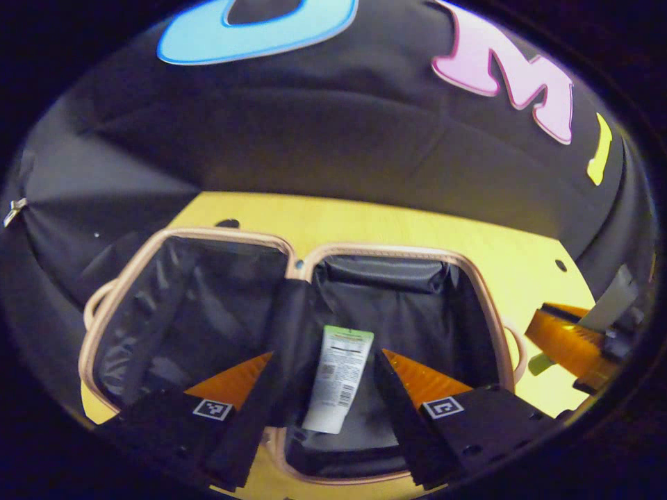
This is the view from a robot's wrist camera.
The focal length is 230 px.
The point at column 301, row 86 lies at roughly 9 inches from the camera.
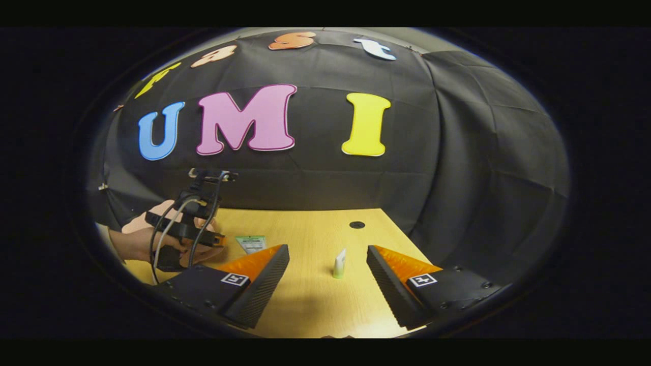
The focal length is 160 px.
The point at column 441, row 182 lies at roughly 23 inches from the camera.
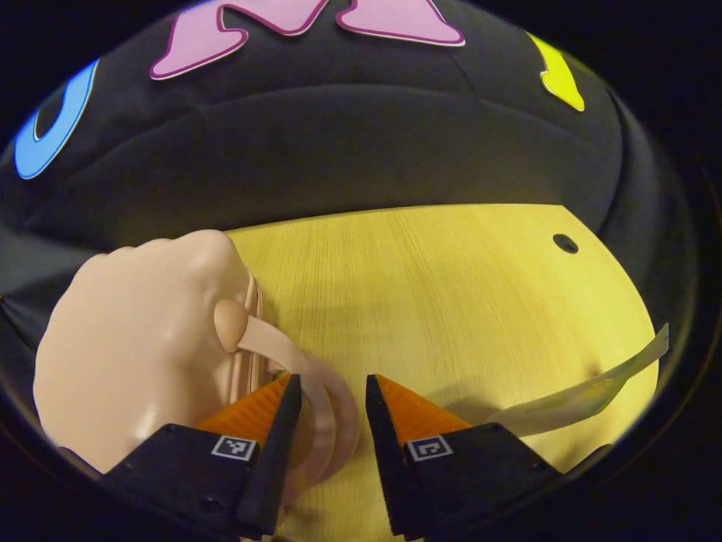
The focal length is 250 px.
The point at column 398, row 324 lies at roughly 8 inches from the camera.
